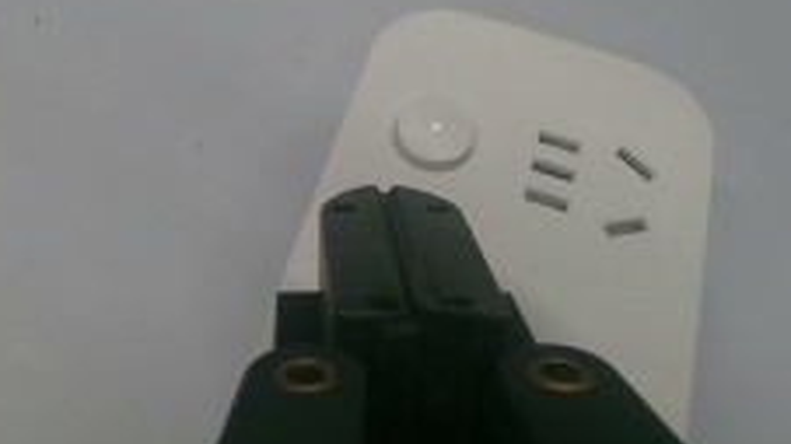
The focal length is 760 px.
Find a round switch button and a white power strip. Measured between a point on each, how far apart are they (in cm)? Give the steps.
Round switch button: pixel (432, 124), depth ≈ 13.5 cm
White power strip: pixel (505, 120), depth ≈ 13.9 cm
Offset in the image plane ≈ 1.4 cm
Depth offset = 13.9 - 13.5 = 0.4 cm
Straight-line distance = sqrt(offset in the image plane^2 + depth offset^2) = sqrt(1.4^2 + 0.4^2) = 1.5 cm
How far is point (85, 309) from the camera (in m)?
0.147
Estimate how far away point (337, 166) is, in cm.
13.4
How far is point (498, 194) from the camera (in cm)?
13.2
